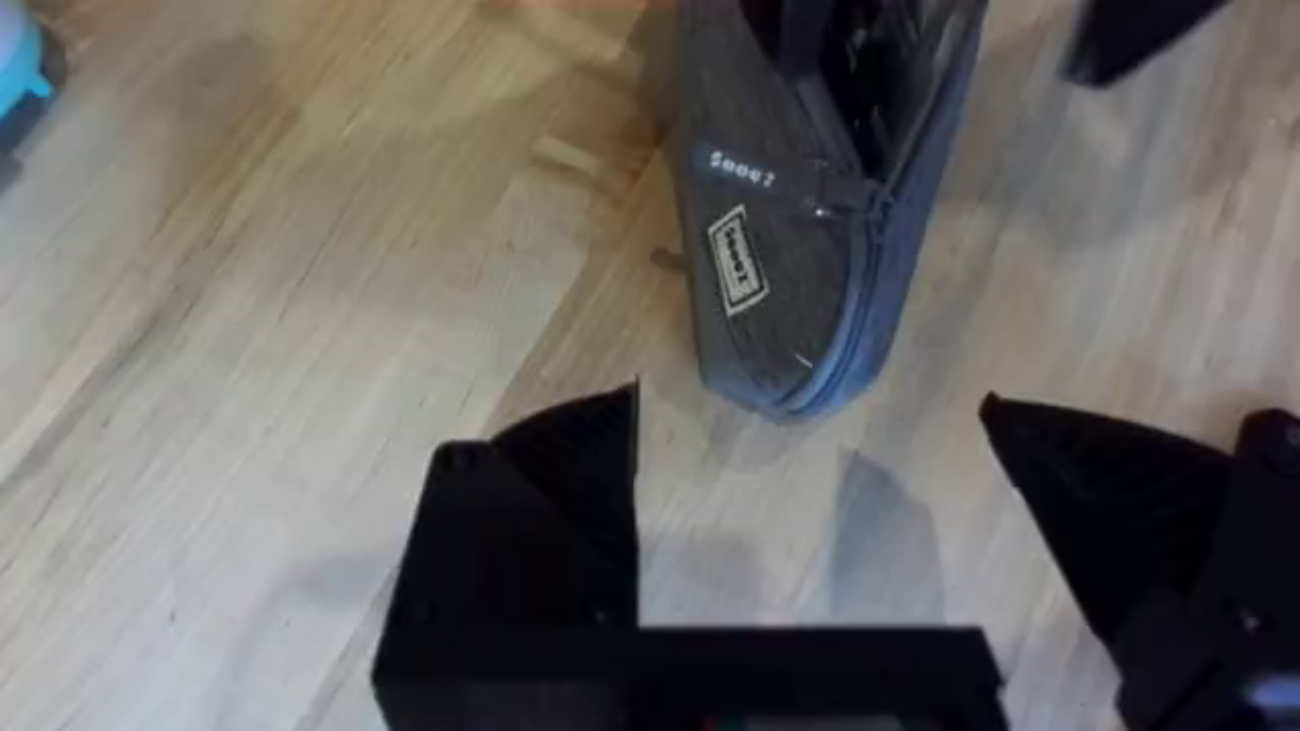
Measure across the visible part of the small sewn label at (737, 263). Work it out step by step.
True size ≈ 3.7 cm
Endpoints: (725, 215), (749, 308)
Size in pixels = sqrt((749 - 725)^2 + (308 - 215)^2) = 96 px
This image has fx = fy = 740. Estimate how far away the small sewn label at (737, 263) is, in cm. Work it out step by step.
Distance from the camera = focal length * true size / size in pixels = 740 * 3.7 / 96 = 28.5 cm
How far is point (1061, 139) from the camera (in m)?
0.359
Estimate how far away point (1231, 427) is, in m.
0.330
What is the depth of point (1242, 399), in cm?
33.4
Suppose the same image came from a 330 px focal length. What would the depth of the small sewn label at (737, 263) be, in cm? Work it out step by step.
Distance from the camera = focal length * true size / size in pixels = 330 * 3.7 / 96 = 12.7 cm
